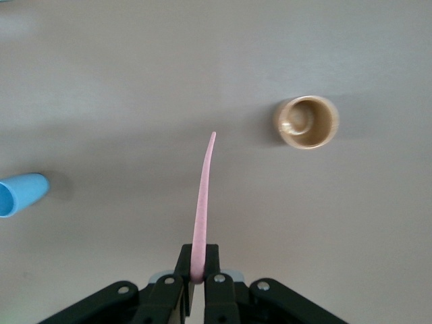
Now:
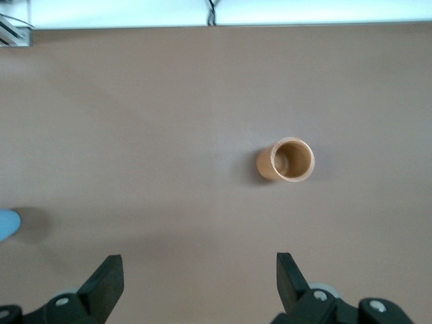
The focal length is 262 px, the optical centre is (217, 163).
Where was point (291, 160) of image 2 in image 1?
[316, 115]
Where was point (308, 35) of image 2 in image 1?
out of view
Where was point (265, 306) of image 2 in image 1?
[282, 265]
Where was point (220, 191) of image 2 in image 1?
[232, 152]
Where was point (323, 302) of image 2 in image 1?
on the gripper
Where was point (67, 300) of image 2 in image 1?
on the gripper
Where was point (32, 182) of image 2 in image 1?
[51, 147]
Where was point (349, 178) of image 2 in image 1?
[394, 134]
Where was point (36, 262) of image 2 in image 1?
[70, 218]
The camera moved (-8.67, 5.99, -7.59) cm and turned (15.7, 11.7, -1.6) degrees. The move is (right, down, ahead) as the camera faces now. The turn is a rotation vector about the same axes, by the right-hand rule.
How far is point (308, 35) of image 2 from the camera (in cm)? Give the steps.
In image 1: out of view, so can't triangulate
Estimated depth ≈ 62.1 cm
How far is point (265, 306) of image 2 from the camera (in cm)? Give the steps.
In image 1: (282, 265)
Lens distortion: small
Without the rotation = (282, 265) rotated by (-15.7, -11.7, 1.6) degrees = (229, 357)
Shift in y = 357 - 306 = 51 px
Pixels from centre = 357 - 163 = 194 px
Depth = (focal length × move down - pixels from centre × move ahead) / shift = (262 × 5.99 - 194 × (-7.59)) / 51 = (1569.38 - (-1472.46)) / 51 = 3041.84 / 51 = 59.6 cm
